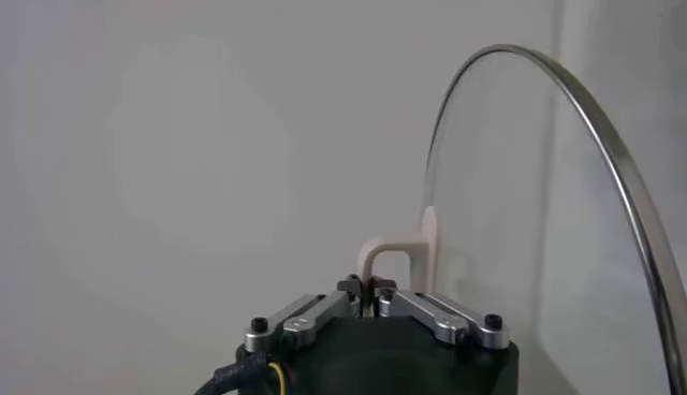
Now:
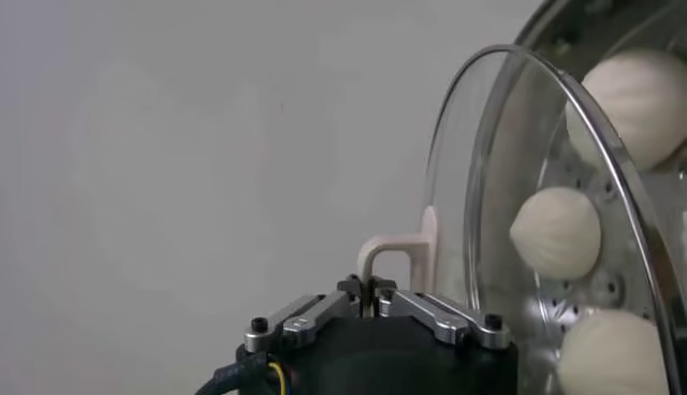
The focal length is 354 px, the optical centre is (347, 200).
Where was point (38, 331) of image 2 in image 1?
[14, 125]
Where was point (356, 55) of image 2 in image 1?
out of view
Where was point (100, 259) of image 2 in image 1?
[54, 43]
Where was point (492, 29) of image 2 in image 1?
out of view
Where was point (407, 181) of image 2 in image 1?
out of view
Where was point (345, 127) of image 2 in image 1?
out of view
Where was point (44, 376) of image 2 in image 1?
[31, 168]
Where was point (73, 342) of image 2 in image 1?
[49, 134]
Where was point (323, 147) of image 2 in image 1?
out of view
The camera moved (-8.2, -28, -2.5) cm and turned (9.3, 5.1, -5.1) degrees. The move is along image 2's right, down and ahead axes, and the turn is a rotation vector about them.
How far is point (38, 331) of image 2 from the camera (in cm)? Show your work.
Match in image 1: (14, 125)
Lens distortion: small
With the camera's turn undone = (14, 125) rotated by (-9.3, -5.1, 5.1) degrees = (-33, 147)
Shift in y = 147 - 331 = -184 px
Pixels from centre = 147 - 200 = -53 px
Depth = (focal length * move down - pixels from centre * move ahead) / shift = (354 * (-28) - (-53) * (-2.5)) / (-184) = (-9912 - 132.5) / (-184) = -10044.5 / (-184) = 54.6 cm
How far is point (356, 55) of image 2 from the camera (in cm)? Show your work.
Match in image 1: out of view, so can't triangulate
Estimated depth ≈ 53.7 cm
